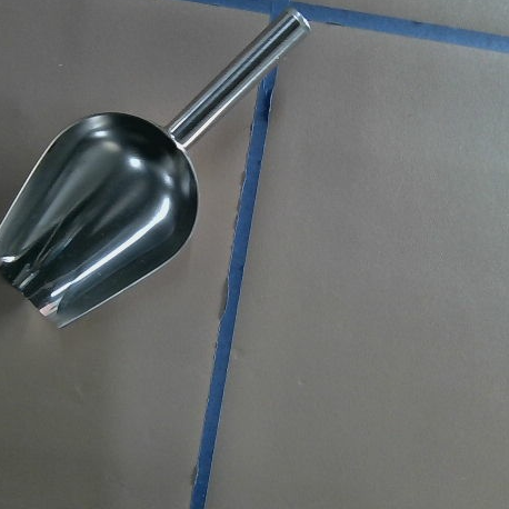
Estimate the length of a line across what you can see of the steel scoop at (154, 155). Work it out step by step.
Physical size ≈ 23.5 cm
Edges: (20, 290), (298, 12)
Size in the image = √((298 − 20)² + (290 − 12)²) = 393 px
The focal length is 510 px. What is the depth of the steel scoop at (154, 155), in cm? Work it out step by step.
Distance from the camera = focal length × physical size ÷ size in the image = 510 × 23.5 ÷ 393 = 30.5 cm
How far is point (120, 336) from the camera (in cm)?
35.2
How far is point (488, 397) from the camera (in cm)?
36.0
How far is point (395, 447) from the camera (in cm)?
36.3
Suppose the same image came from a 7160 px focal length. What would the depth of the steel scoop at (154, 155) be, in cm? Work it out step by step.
Distance from the camera = focal length × physical size ÷ size in the image = 7160 × 23.5 ÷ 393 = 428.1 cm
